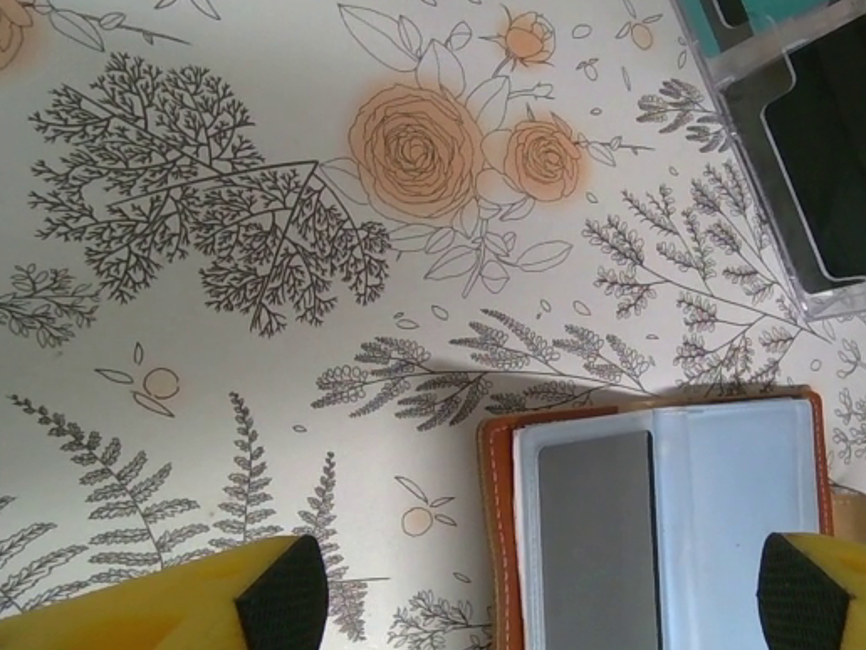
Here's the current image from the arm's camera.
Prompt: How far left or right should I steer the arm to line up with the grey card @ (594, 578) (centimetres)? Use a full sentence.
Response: The horizontal offset in the image from the tool tip to the grey card @ (594, 578) is 1.6 centimeters right.

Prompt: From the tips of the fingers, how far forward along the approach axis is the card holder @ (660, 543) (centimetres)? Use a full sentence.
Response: Projected onto the approach axis, the distance from the fingertips to the card holder @ (660, 543) comes to 8.4 centimeters.

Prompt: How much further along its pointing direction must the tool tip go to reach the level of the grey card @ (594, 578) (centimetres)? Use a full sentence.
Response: Along the tool axis, the grey card @ (594, 578) sits beyond the tool tip by 6.4 centimeters.

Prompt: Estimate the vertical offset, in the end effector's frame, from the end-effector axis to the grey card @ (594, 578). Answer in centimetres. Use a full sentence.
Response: For the arm to point straight at the grey card @ (594, 578), its up/down shift in the gripper frame is 7.2 centimeters down.

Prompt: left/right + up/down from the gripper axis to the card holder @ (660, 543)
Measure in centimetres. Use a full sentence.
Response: Aligning the claw with the card holder @ (660, 543) in gripper coordinates takes 3.8 centimeters right and 7.8 centimeters down.

